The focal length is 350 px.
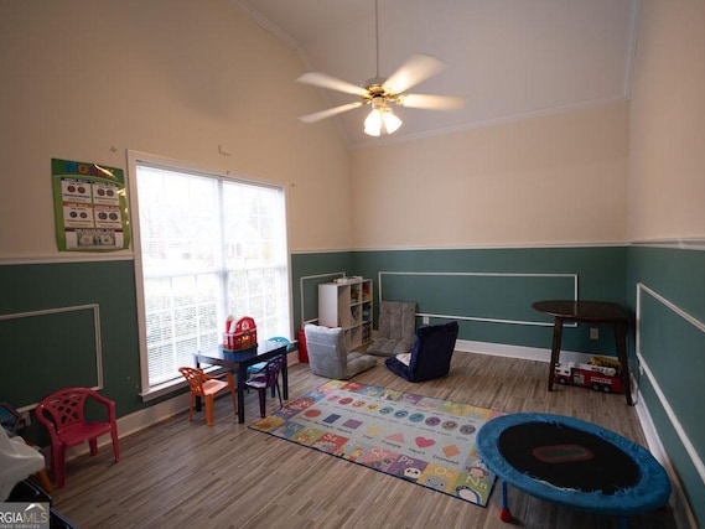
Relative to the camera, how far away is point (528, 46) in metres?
3.70

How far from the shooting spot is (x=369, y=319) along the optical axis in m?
5.55

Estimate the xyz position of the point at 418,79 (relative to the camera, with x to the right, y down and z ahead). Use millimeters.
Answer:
(465, -1294, 2418)

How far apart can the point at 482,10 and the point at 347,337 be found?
4267 millimetres

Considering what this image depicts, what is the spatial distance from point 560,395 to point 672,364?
1.59 metres

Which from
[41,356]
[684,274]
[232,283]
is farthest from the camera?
[232,283]

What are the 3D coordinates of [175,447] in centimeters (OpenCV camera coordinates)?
(-135, 141, 273)

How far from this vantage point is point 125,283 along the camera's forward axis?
115 inches

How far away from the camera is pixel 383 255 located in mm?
5503

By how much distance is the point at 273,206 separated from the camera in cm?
439

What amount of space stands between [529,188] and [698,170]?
2.85 metres

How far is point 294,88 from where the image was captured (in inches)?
178

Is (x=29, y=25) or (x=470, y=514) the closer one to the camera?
(x=470, y=514)

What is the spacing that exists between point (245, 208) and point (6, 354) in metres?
2.29

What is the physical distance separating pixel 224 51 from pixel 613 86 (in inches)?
166

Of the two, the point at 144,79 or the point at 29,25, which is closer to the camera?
the point at 29,25

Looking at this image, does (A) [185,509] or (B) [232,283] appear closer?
(A) [185,509]

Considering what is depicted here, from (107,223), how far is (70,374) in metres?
1.15

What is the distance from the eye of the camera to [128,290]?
2.94 meters

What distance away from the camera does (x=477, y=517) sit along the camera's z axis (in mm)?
1901

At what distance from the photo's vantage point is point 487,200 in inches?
181

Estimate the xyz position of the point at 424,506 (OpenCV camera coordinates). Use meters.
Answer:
(0.42, 1.41, 2.01)

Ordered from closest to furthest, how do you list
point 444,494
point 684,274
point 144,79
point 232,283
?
point 684,274, point 444,494, point 144,79, point 232,283
